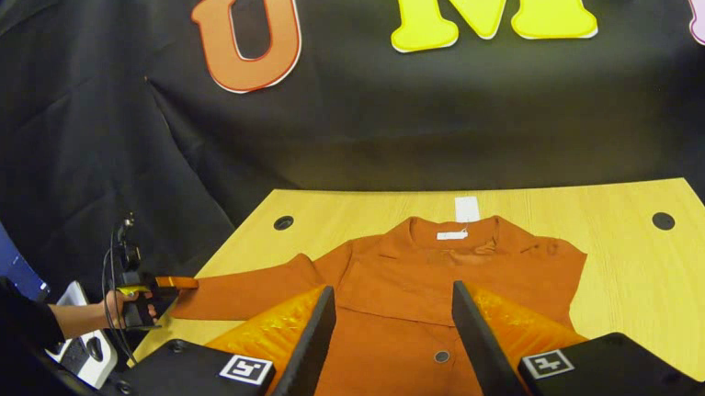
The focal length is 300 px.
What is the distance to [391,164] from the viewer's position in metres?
0.64

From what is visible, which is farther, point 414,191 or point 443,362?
point 414,191

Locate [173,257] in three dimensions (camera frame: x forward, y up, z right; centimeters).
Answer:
(91.4, -26.2, -65.3)

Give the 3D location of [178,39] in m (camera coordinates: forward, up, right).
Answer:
(0.521, 0.402, -0.436)

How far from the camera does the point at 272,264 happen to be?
1.910 ft

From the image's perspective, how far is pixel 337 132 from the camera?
61.1cm

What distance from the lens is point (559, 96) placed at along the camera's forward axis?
0.40 meters

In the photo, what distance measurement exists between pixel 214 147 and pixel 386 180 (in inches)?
18.80

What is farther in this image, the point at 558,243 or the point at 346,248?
the point at 346,248

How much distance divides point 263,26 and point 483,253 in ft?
2.12

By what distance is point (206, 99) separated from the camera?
2.046 ft

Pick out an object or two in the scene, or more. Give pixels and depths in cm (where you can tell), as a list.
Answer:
- pale wooden table (655, 287)
- orange garment (407, 342): 36.3 cm
- small white tag (466, 209): 58.0 cm
- black cloth wall (444, 103): 48.8 cm

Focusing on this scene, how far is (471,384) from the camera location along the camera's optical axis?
0.924 feet

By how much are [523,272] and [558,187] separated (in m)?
0.29

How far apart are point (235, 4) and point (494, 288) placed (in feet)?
2.50

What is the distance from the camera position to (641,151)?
39.2 cm

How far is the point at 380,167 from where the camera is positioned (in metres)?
0.65

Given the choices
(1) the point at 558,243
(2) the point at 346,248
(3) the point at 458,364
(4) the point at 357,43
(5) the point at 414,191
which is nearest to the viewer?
(3) the point at 458,364
